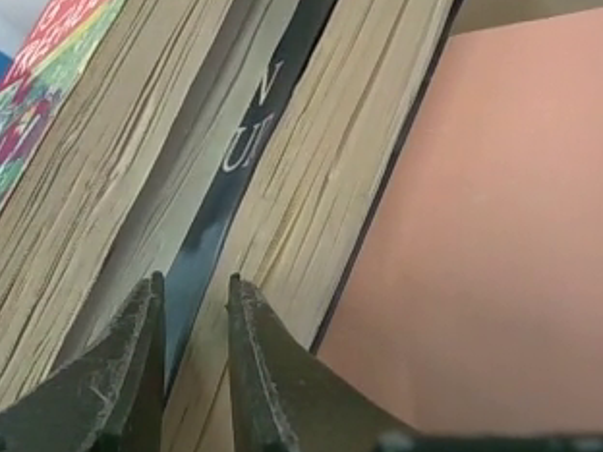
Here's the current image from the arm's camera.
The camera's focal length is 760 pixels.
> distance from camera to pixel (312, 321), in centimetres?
Pixel (312, 321) sits about 16.1 centimetres away.
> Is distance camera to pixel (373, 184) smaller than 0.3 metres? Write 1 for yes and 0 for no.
1
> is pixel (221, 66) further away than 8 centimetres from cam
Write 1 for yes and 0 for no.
1
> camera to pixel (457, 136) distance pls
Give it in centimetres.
Maybe 17.3 centimetres.
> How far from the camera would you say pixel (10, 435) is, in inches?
2.9 inches from the camera.
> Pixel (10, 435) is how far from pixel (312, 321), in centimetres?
Just about 9.2 centimetres.
